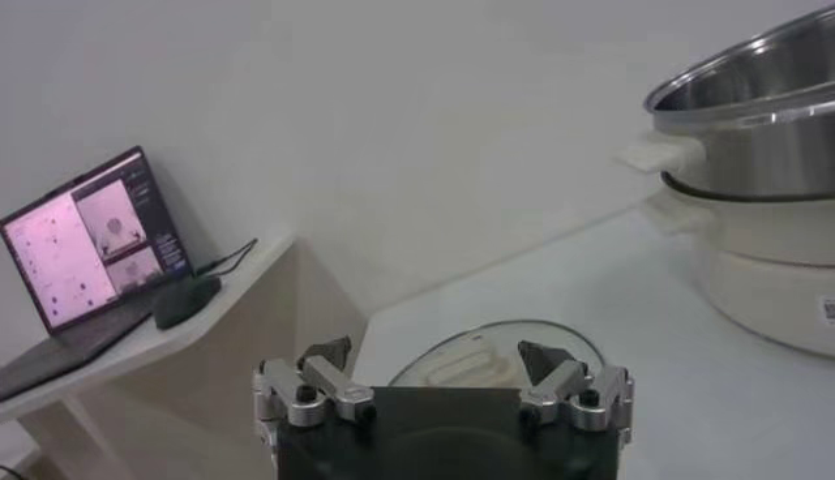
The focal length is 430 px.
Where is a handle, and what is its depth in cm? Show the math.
Pixel: (662, 151)
Edge pixels: (620, 151), (705, 151)
Apparent span = 705 − 620 = 85 px
True span ≈ 7.0 cm
Depth = focal length × true span ÷ apparent span = 430 × 7.0 ÷ 85 = 35.4 cm
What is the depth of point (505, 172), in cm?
71.2
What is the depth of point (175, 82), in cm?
69.9
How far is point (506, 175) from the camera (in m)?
0.71
